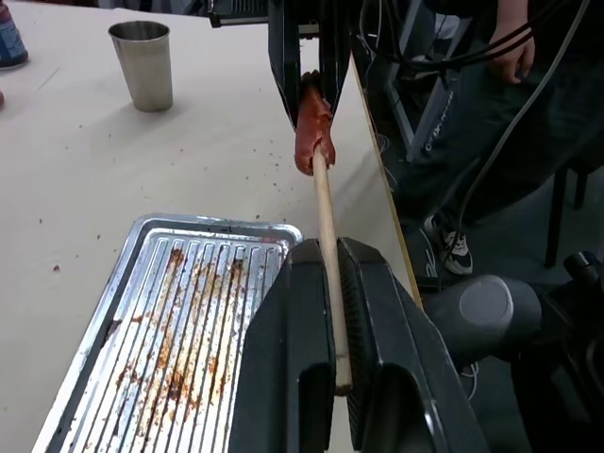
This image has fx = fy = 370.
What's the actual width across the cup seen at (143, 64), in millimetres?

Probably around 51 millimetres.

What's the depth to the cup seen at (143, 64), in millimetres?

Roughly 391 millimetres.

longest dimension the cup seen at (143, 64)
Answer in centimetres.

Estimated 9.6 centimetres.

